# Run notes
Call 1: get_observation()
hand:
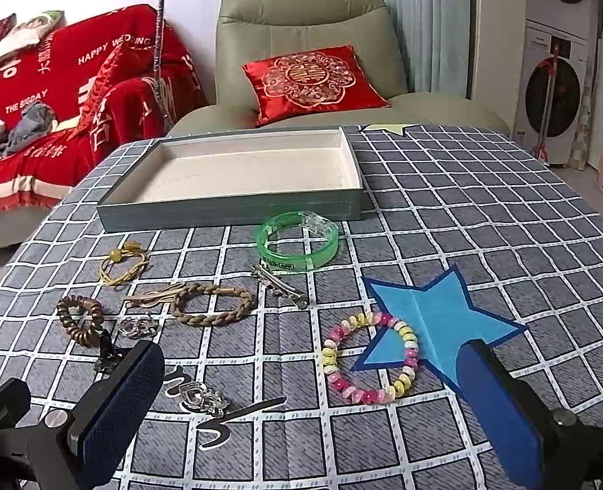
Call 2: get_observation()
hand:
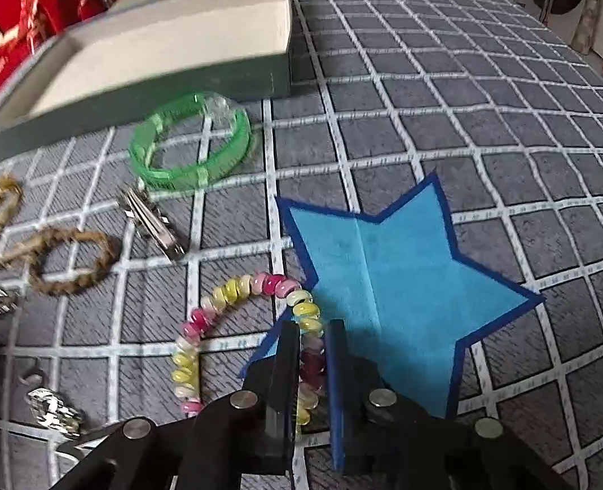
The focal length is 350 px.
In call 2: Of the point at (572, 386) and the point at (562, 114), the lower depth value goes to the point at (572, 386).
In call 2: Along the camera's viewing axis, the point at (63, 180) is 8 inches out.
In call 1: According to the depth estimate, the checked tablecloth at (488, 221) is 13 inches from the camera.
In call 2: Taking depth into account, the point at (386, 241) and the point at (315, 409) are 3 inches apart.
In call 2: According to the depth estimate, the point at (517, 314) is 5 inches from the camera.
